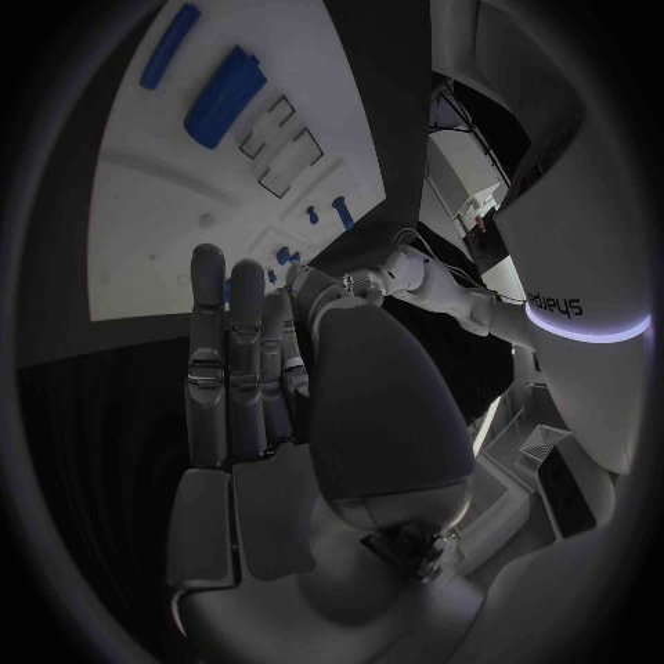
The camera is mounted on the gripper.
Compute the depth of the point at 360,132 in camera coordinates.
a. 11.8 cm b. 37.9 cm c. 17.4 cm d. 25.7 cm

c

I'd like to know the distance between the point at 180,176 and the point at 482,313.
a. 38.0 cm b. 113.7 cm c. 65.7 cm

c

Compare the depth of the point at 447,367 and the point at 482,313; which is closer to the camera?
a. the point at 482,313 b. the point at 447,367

a

